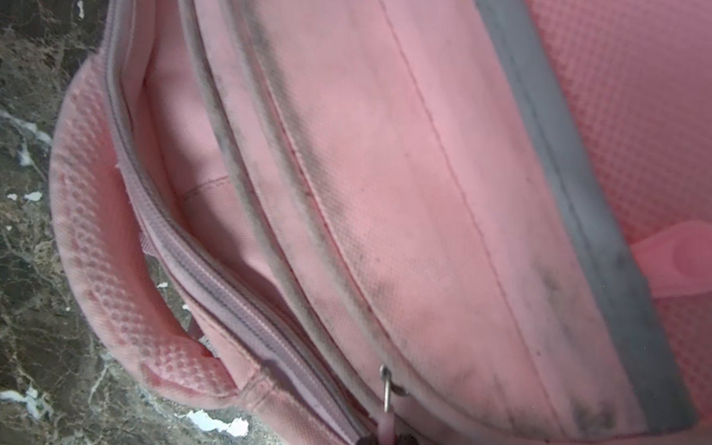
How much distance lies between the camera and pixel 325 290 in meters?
0.101

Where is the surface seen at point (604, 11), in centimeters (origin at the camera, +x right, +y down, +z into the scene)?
(5.2, -4.1, 7.5)

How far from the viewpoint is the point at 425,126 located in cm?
8.4

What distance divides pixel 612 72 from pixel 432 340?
6.7 cm

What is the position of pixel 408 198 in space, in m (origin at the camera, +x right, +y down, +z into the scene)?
(0.013, -0.005, 0.087)

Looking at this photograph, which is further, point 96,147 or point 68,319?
point 68,319

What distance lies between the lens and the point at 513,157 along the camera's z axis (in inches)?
2.97

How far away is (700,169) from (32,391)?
0.281m

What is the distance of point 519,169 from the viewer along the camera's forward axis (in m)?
0.075

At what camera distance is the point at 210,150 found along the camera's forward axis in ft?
0.389

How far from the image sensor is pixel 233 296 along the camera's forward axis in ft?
0.368

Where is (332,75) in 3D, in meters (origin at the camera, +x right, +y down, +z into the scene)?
(-0.005, -0.034, 0.094)

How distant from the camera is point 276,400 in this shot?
113mm

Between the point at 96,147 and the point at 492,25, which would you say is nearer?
the point at 492,25

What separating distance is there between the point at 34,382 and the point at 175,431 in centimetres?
7.9

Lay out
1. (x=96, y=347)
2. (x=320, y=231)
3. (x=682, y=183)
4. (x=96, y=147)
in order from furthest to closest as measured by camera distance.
(x=96, y=347) > (x=96, y=147) > (x=320, y=231) > (x=682, y=183)

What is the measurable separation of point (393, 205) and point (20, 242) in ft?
0.712

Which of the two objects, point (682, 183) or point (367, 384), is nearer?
point (682, 183)

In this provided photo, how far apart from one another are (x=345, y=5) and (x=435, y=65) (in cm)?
2.8

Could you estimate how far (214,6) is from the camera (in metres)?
0.111

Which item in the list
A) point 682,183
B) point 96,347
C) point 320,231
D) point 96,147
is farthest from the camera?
point 96,347

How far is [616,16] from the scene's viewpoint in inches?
2.96

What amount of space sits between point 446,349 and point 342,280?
31 mm
